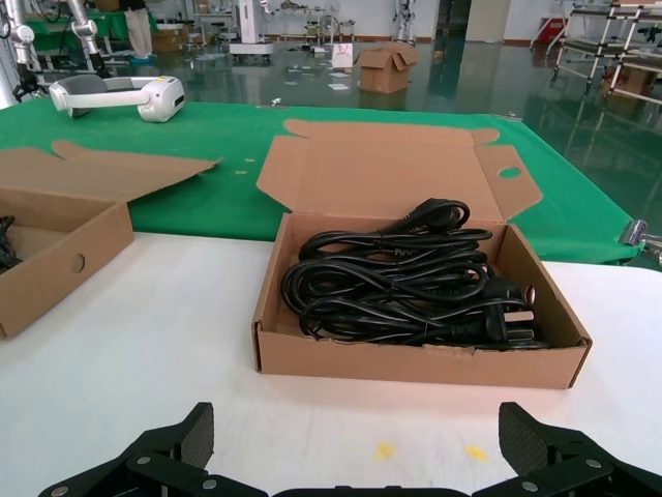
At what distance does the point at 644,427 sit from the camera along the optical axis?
11.28 inches

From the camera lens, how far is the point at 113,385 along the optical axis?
30.4 centimetres

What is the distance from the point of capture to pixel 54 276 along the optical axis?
0.369 m

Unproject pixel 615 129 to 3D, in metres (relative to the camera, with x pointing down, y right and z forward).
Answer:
(-0.980, 2.303, 3.260)

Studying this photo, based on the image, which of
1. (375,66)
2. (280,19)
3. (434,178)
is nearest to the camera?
(434,178)

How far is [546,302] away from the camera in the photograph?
34.9cm

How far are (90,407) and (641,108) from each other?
4818mm

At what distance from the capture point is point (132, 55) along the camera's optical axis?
4.958 m

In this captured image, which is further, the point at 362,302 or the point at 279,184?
the point at 279,184

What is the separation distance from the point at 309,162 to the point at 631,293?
15.28 inches

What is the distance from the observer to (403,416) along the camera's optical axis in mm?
289

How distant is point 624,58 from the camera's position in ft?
12.440

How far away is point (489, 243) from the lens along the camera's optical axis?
44.3 centimetres

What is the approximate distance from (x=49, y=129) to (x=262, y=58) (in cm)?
537.8

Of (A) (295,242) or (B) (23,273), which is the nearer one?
(B) (23,273)

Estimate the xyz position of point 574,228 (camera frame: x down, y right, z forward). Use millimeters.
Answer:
(-28, 302, 502)

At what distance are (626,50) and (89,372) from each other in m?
4.881

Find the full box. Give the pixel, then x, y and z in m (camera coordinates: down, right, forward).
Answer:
(414, 362), at (0.083, 0.060, 0.300)
